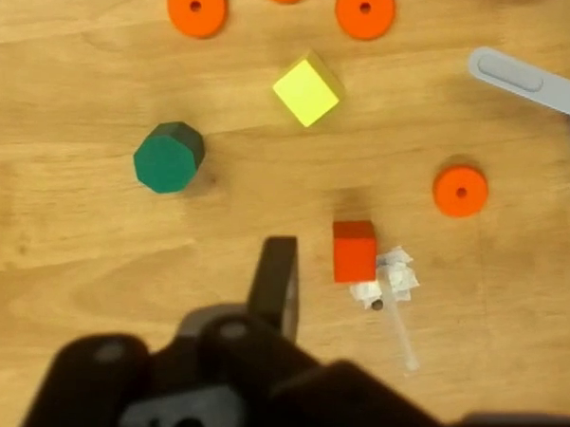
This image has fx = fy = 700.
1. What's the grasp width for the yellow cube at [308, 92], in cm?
3.6cm
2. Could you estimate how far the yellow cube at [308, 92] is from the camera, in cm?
43.4cm
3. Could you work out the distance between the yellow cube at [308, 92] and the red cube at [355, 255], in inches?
4.4in
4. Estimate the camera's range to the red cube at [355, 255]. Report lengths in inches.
18.2in
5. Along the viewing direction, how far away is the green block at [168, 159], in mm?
432mm
